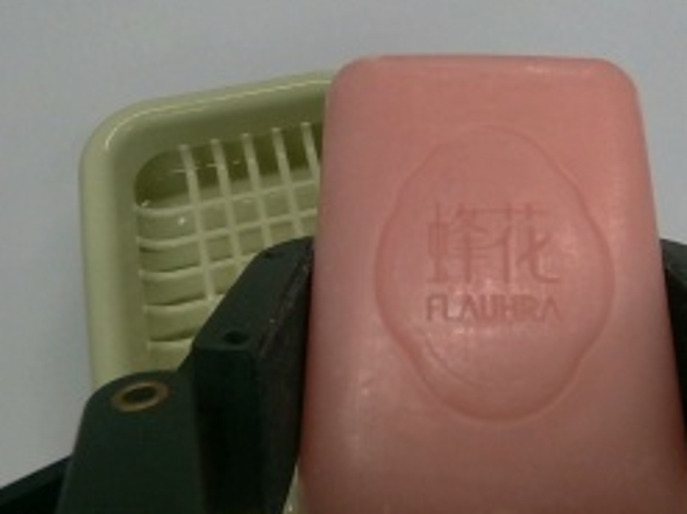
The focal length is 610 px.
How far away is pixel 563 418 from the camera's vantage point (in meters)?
0.074

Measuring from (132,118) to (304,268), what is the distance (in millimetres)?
99

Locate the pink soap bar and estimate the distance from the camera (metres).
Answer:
(493, 301), 0.079 metres

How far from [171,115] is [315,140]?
0.041 m

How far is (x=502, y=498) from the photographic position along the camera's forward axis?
73 mm

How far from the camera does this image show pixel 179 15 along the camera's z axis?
0.223 meters

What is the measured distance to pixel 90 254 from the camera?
0.500 ft

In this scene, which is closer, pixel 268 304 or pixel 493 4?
pixel 268 304

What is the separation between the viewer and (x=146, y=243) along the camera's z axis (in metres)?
0.166

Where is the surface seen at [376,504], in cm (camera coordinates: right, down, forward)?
(0.4, 3.1, 7.5)

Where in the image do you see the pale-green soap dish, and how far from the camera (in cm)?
(123,176), 16.7 cm

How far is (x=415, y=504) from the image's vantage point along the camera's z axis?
0.074 metres

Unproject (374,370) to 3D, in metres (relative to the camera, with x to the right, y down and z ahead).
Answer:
(0.004, 0.015, 0.079)

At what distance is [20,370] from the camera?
17.4 cm

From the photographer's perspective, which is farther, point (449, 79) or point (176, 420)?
point (449, 79)

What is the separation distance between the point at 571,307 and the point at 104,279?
112mm

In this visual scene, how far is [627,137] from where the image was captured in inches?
3.36

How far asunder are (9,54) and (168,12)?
0.054 metres

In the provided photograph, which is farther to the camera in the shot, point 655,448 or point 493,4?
point 493,4
